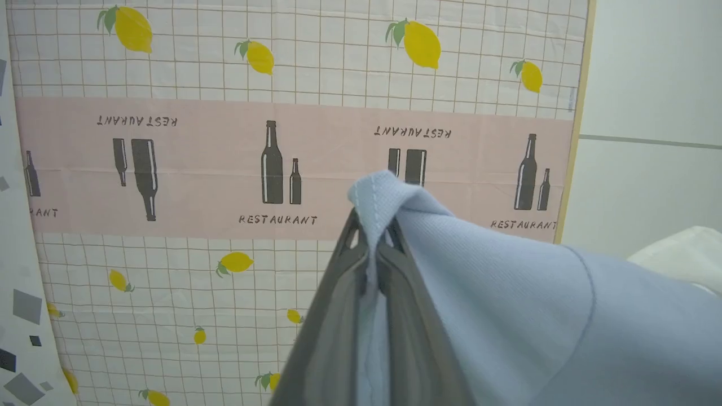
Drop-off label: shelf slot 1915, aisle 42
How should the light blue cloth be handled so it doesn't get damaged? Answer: Grip it firmly, move slowly, avoid snagging
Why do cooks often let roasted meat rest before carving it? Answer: So it keeps more of its juices
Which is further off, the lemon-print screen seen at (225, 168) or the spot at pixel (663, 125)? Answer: the spot at pixel (663, 125)
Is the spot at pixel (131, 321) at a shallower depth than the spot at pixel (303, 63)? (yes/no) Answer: no
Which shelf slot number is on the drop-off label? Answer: 1915
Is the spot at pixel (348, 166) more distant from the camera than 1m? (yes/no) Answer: no
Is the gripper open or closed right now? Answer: Closed on the fabric
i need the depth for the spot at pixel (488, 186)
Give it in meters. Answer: 0.603m
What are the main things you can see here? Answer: Blue fabric, gripper jaws, patterned backdrop, pale wall
